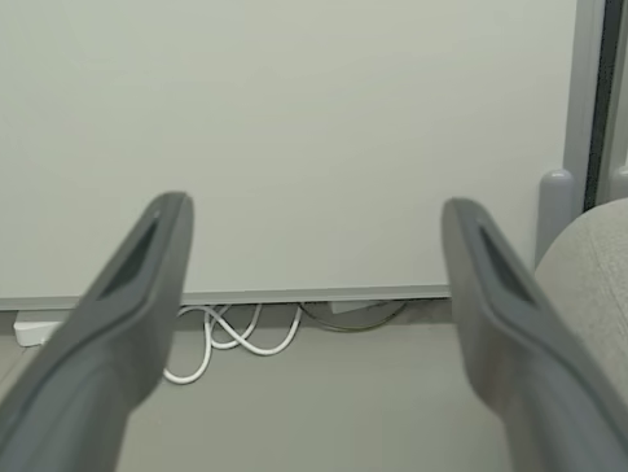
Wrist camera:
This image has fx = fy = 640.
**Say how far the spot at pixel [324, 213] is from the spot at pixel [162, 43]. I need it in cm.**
28.3

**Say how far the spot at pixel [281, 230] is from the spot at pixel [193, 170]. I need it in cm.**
13.6

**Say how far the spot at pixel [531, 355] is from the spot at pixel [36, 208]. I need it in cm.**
85.8

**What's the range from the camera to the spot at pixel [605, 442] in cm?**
6.5

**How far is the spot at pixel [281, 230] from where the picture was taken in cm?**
82.5

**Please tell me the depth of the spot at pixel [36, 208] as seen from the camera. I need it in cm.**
83.7

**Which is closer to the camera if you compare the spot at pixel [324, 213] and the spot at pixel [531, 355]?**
spot at pixel [531, 355]

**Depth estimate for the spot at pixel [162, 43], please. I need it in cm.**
70.8

